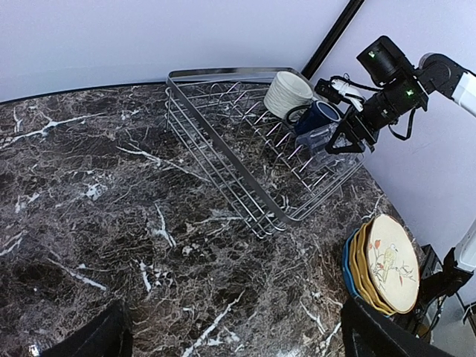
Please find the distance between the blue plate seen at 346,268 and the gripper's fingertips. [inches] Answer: 15.3 inches.
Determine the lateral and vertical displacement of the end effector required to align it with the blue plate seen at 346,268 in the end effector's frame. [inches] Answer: Right: 7.9 inches, then down: 8.8 inches.
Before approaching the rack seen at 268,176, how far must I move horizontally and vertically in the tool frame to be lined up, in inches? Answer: Right: 2.7 inches, then down: 4.3 inches.
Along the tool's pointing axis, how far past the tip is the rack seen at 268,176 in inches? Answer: 15.6 inches.
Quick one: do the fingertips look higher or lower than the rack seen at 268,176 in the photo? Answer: Lower.
